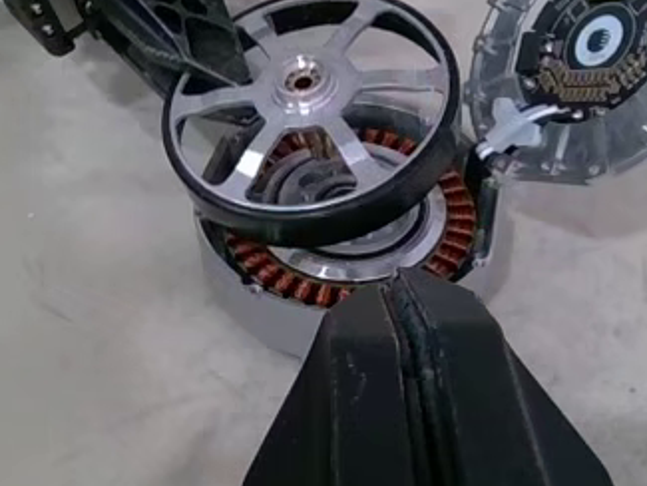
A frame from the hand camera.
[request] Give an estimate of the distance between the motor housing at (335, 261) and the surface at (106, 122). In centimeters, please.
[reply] They're about 13.0 cm apart.
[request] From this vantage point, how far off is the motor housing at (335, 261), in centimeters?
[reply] That's 22.6 cm.
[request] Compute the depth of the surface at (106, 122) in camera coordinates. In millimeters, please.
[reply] I'd say 307 mm.
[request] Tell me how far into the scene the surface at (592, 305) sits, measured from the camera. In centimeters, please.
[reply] Its depth is about 24.6 cm.
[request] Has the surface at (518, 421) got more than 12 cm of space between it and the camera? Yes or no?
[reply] no
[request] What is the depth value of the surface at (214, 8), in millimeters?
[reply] Roughly 231 mm.
